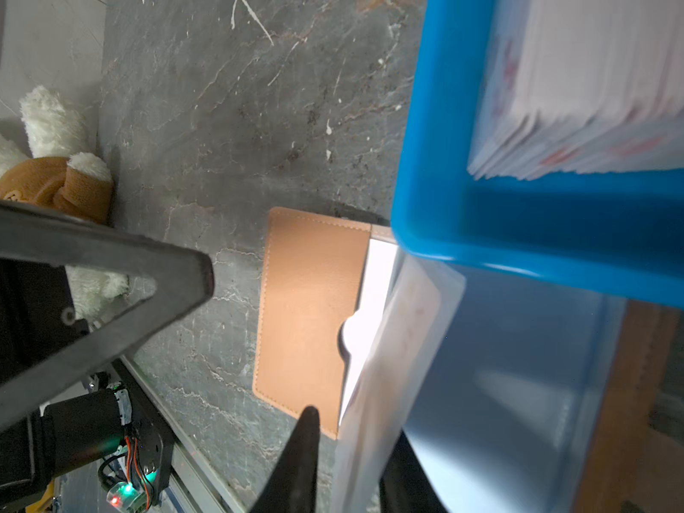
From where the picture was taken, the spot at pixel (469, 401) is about 4.3 inches away.
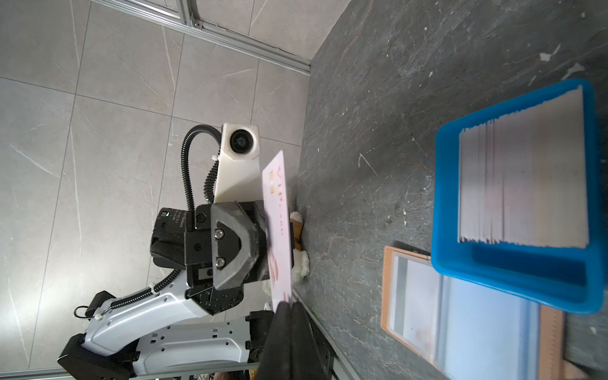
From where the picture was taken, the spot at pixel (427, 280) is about 9.4 inches away.
